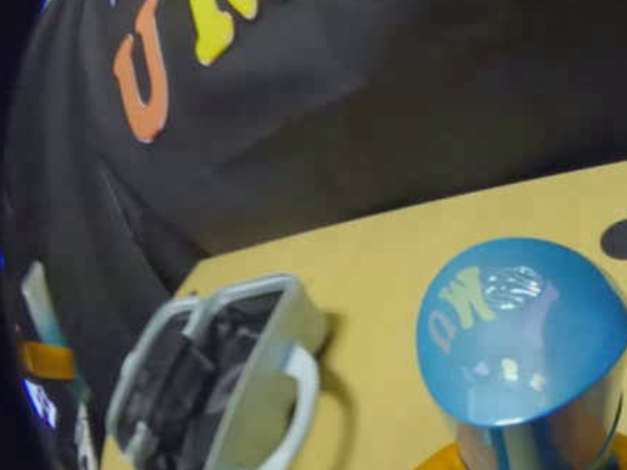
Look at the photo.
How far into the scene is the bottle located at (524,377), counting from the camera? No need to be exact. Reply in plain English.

It's 6cm away.

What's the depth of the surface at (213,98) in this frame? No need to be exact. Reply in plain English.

I'd estimate 74cm.

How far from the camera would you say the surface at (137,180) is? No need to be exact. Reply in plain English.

Roughly 89cm.

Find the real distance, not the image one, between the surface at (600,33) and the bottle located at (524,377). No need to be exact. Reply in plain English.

56cm

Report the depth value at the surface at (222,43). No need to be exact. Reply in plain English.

Its depth is about 67cm.

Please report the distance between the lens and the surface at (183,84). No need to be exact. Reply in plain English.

It's roughly 74cm from the lens.

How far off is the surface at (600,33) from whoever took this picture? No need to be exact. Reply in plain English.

44cm from the camera.

